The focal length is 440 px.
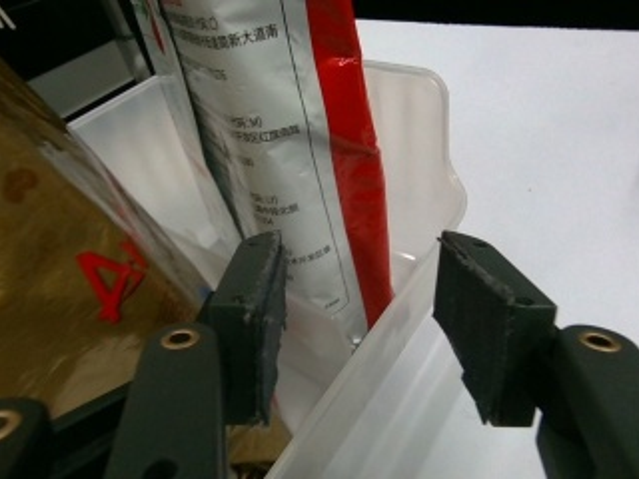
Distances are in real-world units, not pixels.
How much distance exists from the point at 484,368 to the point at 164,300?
0.06 m

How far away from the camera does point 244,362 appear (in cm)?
7.0

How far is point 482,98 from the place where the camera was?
0.32 metres

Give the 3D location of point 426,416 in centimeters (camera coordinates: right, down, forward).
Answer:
(4.1, 6.8, 16.5)

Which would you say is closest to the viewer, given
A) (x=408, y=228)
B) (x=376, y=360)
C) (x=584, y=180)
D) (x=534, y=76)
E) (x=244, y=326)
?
(x=244, y=326)

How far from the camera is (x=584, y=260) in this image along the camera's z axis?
205 mm

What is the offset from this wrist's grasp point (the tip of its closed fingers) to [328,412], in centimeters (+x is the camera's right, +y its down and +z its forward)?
(-0.8, 4.2, 1.1)

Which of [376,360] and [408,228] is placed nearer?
[376,360]

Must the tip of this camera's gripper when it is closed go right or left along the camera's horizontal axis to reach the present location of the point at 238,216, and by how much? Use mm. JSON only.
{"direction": "left", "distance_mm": 36}

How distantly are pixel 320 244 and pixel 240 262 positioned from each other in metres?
0.04

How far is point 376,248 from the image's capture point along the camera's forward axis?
133 millimetres

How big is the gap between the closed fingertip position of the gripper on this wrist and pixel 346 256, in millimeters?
17

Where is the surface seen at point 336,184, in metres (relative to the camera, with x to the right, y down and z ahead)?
(0.005, -0.015, 0.116)

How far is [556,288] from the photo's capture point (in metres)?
0.20

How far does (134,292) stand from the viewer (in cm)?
8.4

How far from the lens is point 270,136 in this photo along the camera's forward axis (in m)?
0.10

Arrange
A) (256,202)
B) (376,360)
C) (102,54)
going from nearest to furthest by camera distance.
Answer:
(256,202) < (376,360) < (102,54)

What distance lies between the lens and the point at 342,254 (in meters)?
0.13

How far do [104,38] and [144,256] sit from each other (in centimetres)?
179.3

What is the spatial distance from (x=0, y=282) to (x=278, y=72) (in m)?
0.07

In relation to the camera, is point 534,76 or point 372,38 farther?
point 372,38

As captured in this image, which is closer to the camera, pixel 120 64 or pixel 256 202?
pixel 256 202

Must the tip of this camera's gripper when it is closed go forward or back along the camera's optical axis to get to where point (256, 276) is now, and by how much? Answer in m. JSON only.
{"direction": "back", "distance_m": 0.034}

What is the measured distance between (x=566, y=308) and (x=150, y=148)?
20.0 cm

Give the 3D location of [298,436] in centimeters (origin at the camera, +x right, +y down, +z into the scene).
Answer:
(-0.5, 5.1, 11.2)

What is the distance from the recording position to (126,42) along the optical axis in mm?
1506

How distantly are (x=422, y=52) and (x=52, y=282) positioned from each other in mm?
388
